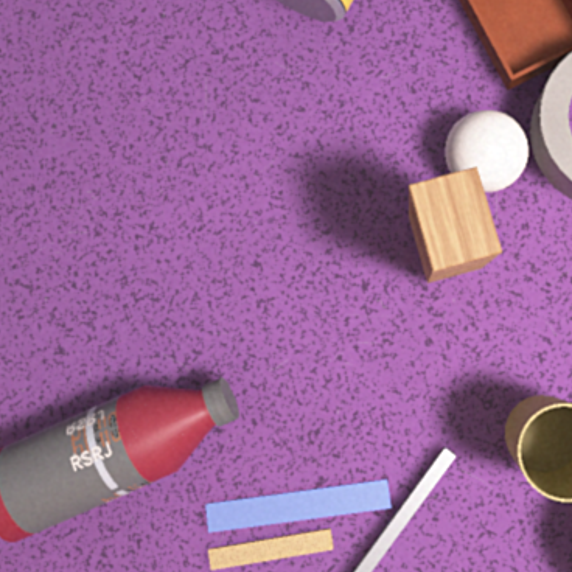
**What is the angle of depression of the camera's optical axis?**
81 degrees

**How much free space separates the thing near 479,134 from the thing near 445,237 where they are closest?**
7 mm

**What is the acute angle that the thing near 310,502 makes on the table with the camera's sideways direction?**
7 degrees

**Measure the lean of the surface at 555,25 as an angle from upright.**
90 degrees

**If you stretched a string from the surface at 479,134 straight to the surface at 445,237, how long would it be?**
117 mm

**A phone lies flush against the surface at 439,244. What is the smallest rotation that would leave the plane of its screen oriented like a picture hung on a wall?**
90 degrees

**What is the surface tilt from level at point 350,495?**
0 degrees

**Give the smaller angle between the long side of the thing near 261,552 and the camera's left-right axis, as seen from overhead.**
9 degrees

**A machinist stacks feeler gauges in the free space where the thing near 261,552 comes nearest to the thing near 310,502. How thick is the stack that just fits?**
8 mm

